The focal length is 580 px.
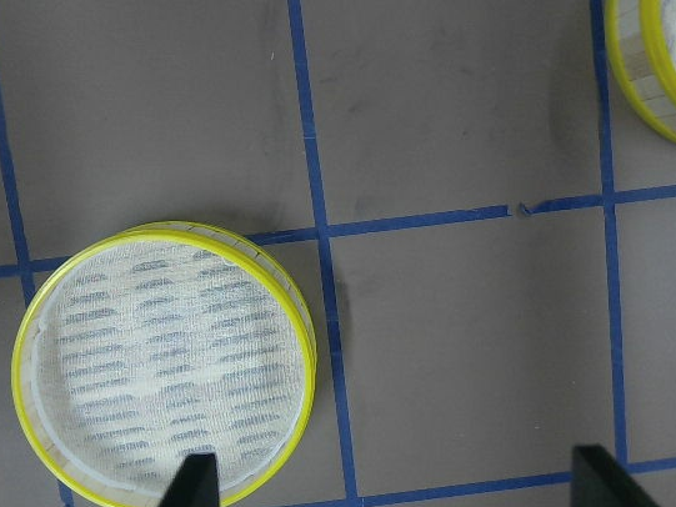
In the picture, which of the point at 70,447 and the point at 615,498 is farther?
the point at 70,447

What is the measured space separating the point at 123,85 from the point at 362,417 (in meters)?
0.336

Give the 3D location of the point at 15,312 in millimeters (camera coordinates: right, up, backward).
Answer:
(-265, -49, -481)

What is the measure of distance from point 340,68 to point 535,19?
160mm

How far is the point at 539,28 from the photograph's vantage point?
45.5 cm

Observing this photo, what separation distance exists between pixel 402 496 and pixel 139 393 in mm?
240

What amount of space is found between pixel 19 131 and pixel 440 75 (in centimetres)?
33.9

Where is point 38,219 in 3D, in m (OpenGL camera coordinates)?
(-0.243, 0.028, -0.472)

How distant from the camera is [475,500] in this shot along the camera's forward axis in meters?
0.507

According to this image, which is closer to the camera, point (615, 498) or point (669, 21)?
point (615, 498)

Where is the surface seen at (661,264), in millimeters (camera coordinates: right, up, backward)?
(273, -9, -480)

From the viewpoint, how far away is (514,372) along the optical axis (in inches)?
19.35

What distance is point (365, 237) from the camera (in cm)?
47.6

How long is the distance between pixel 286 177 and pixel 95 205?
15.6cm

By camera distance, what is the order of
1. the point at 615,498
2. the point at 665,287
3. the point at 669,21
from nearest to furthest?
the point at 615,498
the point at 669,21
the point at 665,287

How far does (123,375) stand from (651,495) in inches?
18.30

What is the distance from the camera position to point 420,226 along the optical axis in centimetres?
47.5

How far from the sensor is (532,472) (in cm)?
50.3

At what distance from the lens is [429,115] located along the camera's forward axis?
463 mm

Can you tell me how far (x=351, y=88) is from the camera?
460 millimetres

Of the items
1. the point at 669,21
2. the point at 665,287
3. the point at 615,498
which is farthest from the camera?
the point at 665,287

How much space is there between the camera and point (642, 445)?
50.1 cm

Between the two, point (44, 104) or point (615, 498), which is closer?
point (615, 498)
